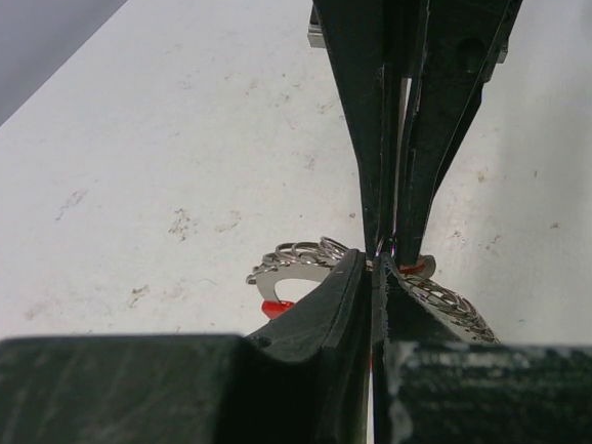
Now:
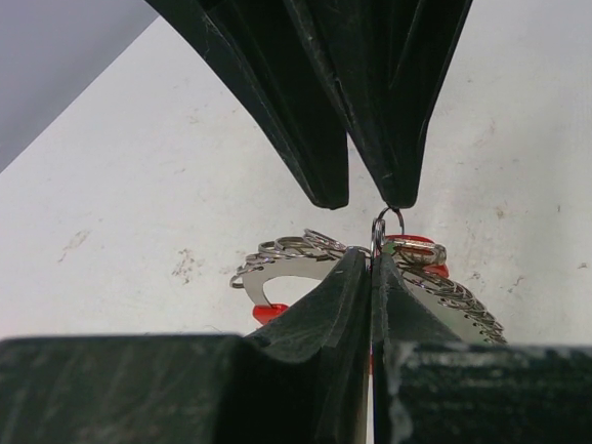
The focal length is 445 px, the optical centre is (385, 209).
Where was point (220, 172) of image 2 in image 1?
[214, 136]
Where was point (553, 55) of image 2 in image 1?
[537, 30]
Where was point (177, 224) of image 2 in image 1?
[173, 185]
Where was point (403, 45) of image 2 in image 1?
moved
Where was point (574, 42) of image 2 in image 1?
[557, 18]
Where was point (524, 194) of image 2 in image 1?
[504, 160]
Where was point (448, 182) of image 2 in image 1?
hidden
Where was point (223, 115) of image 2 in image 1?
[216, 81]
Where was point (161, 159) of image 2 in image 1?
[155, 123]
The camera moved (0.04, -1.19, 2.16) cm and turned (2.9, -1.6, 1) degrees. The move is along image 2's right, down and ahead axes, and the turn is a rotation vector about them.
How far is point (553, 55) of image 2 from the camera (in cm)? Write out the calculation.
In image 1: (537, 30)
Lens distortion: small
Corrected for the turn = (537, 30) rotated by (-2.9, 1.6, -1) degrees = (545, 51)
Disparity in x = 545 − 553 = -8 px, too small to triangulate
Estimated depth ≈ 43.6 cm
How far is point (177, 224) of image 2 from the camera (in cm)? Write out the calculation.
In image 1: (173, 185)
Lens distortion: small
Corrected for the turn = (173, 185) rotated by (-2.9, 1.6, -1) degrees = (188, 211)
Disparity in y = 211 − 224 = -13 px
Pixels from centre = 211 − 209 = 2 px
Depth = (focal length × move down − pixels from centre × move ahead) ÷ disparity = (445 × (-1.19) − 2 × 2.16) ÷ (-13) = (-529.55 − 4.32) ÷ (-13) = -533.87 ÷ (-13) = 41.1 cm
